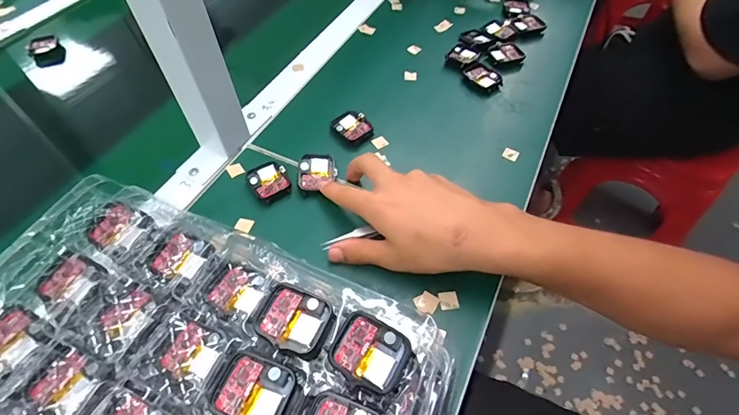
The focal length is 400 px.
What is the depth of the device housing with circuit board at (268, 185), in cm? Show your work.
Opposite edges: (249, 188), (285, 168)
True size ~ 4.2 cm
Size in pixels = sqrt((285 - 249)**2 + (188 - 168)**2) = 41 px
Distance from the camera = focal length * true size / size in pixels = 400 * 4.2 / 41 = 41.0 cm
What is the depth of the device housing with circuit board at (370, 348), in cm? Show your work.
Opposite edges: (337, 338), (402, 372)
True size ~ 4.4 cm
Size in pixels = sqrt((402 - 337)**2 + (372 - 338)**2) = 73 px
Distance from the camera = focal length * true size / size in pixels = 400 * 4.4 / 73 = 24.1 cm
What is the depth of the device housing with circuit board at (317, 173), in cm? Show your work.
Opposite edges: (297, 173), (337, 173)
True size ~ 4.1 cm
Size in pixels = 337 - 297 = 40 px
Distance from the camera = focal length * true size / size in pixels = 400 * 4.1 / 40 = 41.0 cm
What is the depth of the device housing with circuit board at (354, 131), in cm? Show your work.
Opposite edges: (334, 133), (364, 115)
True size ~ 4.0 cm
Size in pixels = sqrt((364 - 334)**2 + (133 - 115)**2) = 35 px
Distance from the camera = focal length * true size / size in pixels = 400 * 4.0 / 35 = 45.7 cm
